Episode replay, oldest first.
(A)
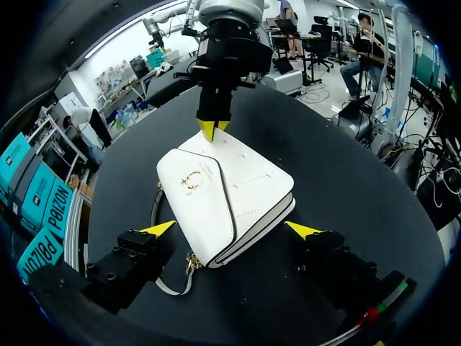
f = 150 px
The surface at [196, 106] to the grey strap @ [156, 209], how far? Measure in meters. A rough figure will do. 0.36m.
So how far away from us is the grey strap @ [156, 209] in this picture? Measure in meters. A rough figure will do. 0.26m.
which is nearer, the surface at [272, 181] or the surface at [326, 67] The surface at [272, 181].
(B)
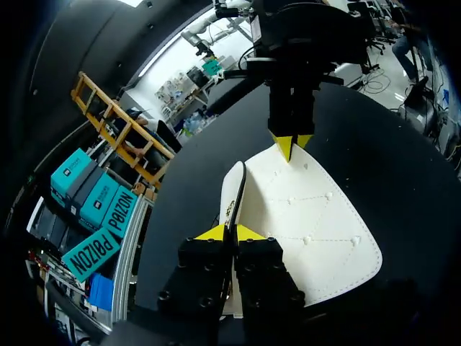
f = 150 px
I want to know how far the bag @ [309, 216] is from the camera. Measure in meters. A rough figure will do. 0.12m.
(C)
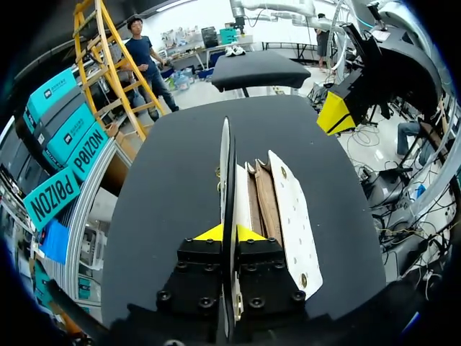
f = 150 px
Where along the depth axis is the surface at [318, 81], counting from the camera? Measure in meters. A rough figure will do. 2.35m.
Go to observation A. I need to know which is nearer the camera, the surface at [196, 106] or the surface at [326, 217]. The surface at [326, 217].
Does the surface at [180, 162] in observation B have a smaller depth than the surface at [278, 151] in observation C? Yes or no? No.
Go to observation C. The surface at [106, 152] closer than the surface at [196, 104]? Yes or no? Yes.
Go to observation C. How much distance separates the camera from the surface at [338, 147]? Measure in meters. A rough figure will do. 0.36m.
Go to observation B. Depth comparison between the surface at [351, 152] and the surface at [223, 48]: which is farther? The surface at [223, 48].
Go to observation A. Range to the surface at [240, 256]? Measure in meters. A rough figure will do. 0.17m.
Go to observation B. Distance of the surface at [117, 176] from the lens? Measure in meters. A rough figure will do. 2.01m.
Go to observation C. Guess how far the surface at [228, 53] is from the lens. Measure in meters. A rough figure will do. 1.47m.
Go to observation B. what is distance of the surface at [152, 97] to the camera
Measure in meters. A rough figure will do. 4.38m.
